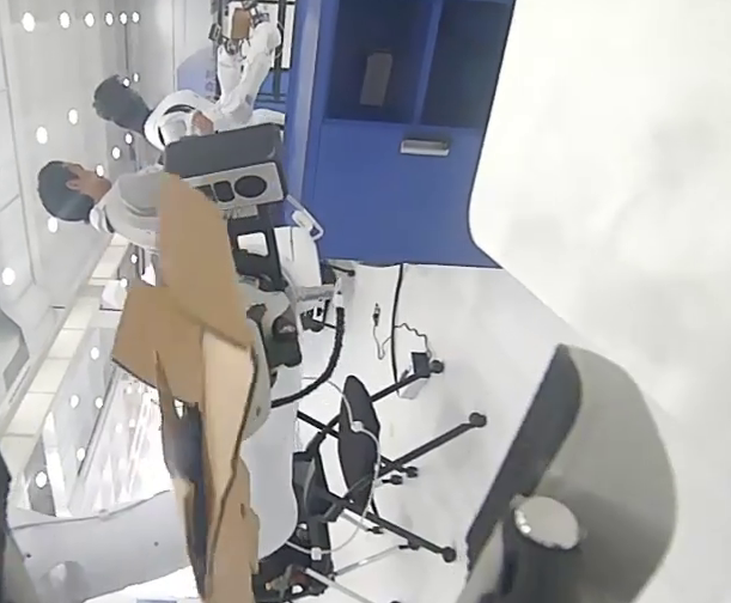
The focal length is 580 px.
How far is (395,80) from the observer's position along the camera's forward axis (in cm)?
142.4

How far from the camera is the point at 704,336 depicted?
403 mm

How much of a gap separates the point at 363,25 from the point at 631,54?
0.992 meters

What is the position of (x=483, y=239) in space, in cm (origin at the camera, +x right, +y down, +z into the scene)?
(13.2, -7.0, 68.6)

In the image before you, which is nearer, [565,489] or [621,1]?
[565,489]

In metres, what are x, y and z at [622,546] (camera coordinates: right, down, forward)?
(0.035, 0.033, 0.084)

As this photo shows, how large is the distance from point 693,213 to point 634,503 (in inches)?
15.07

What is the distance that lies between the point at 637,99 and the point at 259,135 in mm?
302

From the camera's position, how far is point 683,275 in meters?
0.423

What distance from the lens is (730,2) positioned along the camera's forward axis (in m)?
0.405

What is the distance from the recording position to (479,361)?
2213 mm

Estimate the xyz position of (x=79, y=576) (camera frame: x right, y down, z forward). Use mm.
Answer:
(-275, 275, 507)

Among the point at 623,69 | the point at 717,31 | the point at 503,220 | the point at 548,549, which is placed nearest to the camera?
the point at 548,549

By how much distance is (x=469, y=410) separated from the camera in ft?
7.348

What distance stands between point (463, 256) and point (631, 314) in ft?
3.512

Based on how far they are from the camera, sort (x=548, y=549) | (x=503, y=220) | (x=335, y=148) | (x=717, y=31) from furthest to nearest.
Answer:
(x=335, y=148), (x=503, y=220), (x=717, y=31), (x=548, y=549)

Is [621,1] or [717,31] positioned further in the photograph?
[621,1]

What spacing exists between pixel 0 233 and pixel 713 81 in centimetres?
603.2

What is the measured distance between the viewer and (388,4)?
1333 millimetres

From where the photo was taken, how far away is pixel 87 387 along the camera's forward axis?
5.542 meters

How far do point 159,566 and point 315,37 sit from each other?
3.642 feet

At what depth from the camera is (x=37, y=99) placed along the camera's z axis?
575.0 centimetres

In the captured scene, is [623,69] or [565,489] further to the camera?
[623,69]
